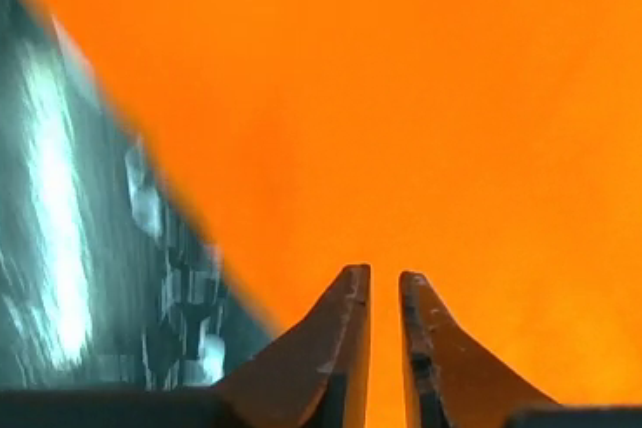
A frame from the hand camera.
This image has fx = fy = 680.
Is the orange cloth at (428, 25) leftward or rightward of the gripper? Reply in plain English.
Right.
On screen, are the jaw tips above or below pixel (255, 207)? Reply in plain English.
In the photo, the jaw tips are below pixel (255, 207).
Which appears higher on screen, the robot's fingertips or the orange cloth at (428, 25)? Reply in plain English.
The orange cloth at (428, 25) is higher in the image.
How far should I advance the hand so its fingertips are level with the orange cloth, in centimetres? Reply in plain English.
Roughly 9.9 centimetres ahead of the tips.
